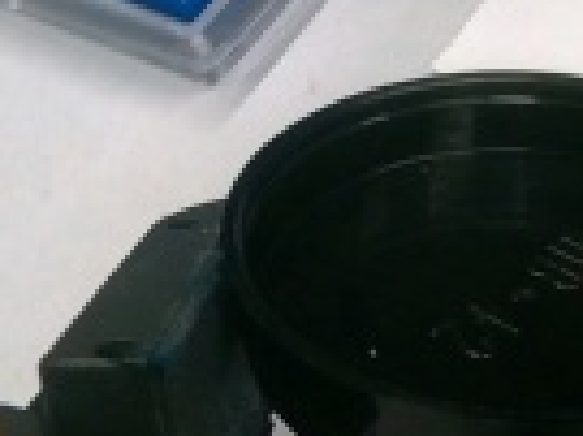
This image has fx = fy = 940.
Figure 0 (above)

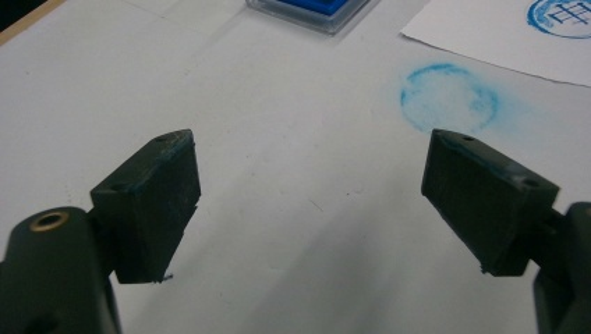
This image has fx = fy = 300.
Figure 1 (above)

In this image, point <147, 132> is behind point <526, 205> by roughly 12.6 centimeters.
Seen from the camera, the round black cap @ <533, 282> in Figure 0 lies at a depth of 8.8 centimeters.
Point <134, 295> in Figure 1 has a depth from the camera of 13.8 centimeters.
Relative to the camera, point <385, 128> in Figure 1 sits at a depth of 15.3 centimeters.
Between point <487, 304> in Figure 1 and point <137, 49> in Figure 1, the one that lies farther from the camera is point <137, 49> in Figure 1.
